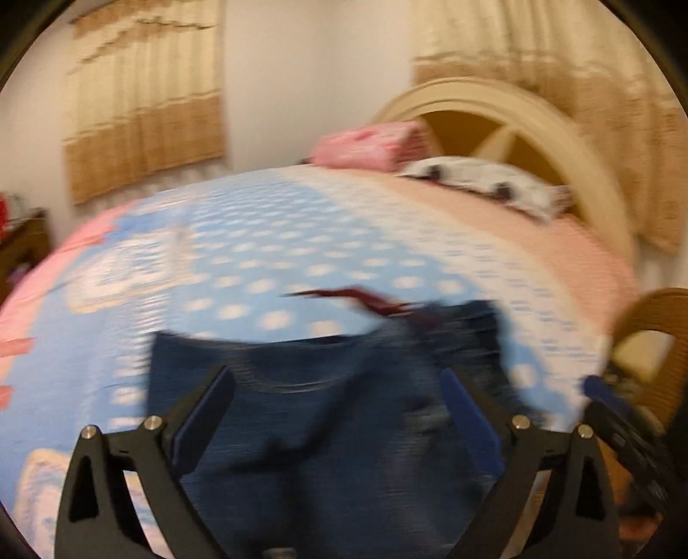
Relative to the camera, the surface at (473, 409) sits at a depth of 0.074 m.
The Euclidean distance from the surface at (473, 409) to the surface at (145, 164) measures 2.353 m.
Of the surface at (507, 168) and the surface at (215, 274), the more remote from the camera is the surface at (507, 168).
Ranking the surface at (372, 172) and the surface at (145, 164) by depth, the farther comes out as the surface at (145, 164).
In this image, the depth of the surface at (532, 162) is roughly 0.747 m.
